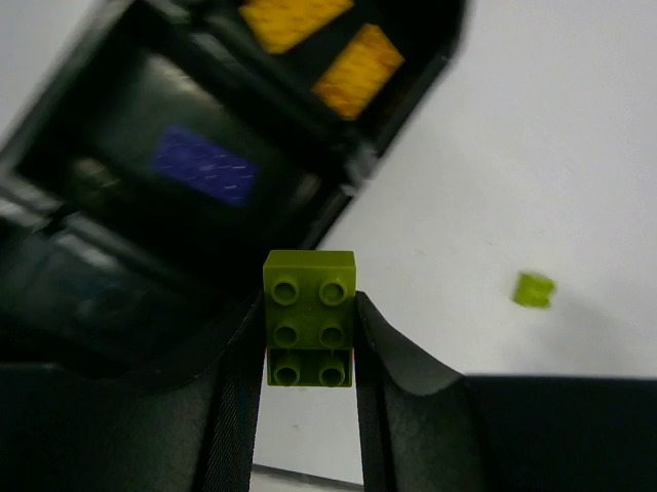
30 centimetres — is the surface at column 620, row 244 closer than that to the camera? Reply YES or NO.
NO.

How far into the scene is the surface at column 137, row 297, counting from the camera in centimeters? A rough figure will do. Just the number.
28

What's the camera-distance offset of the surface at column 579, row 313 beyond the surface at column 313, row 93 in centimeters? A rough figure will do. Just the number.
24

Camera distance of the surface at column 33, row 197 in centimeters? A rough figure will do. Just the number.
18

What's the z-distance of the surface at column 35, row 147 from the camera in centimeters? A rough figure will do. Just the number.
18

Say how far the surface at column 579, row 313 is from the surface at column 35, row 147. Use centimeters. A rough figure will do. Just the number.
51

